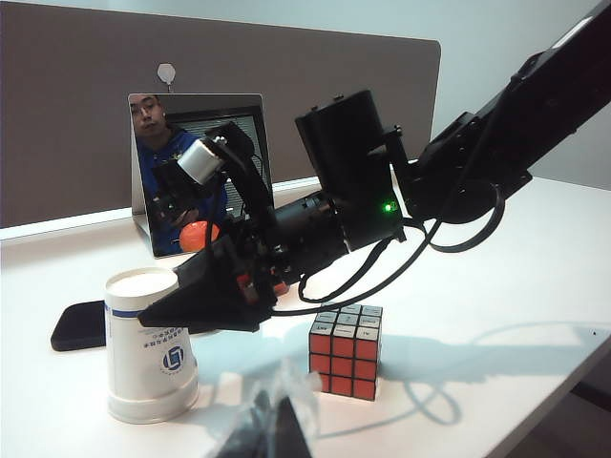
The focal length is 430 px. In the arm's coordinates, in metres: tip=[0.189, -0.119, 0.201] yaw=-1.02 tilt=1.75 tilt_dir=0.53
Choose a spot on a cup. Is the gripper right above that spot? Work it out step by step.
Cup: pixel (151, 348)
Going straight down, the gripper lands: below the image
Offset right in the image ≈ -0.117 m
Offset up in the image ≈ 0.202 m
Image right, in the arm's axes = (cos(yaw), sin(yaw)) = (cos(-1.02), sin(-1.02)) = (0.523, -0.852)
Image up, in the arm's axes = (-sin(yaw), cos(yaw)) = (0.852, 0.523)
Move = offset right · image right + offset up · image up = -0.117 · (0.523, -0.852) + 0.202 · (0.852, 0.523) = (0.111, 0.205) m
New position = tip + move = (0.189, -0.119) + (0.111, 0.205) = (0.300, 0.086) m
Length of the move = √(0.111² + 0.205²) = 0.233 m
Lined up (within 0.02 m)? 0.233 ≥ 0.02, so no
